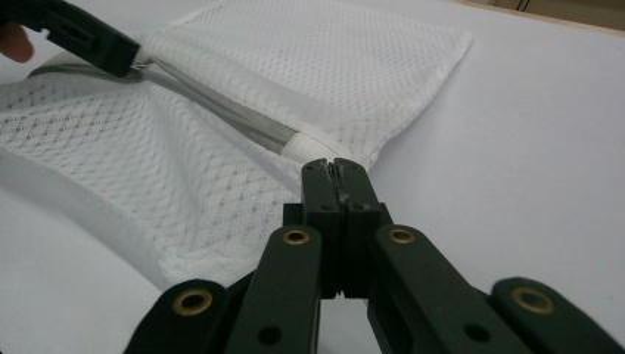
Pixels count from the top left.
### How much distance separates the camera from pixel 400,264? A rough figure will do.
Roughly 0.06m

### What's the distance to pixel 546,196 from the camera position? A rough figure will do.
Roughly 0.18m

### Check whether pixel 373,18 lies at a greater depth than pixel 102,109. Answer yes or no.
Yes

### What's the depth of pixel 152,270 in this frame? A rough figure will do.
Roughly 0.14m

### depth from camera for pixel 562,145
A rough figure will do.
Roughly 0.21m

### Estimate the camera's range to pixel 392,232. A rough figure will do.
Roughly 0.07m

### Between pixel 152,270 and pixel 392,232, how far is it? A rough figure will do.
Roughly 0.12m

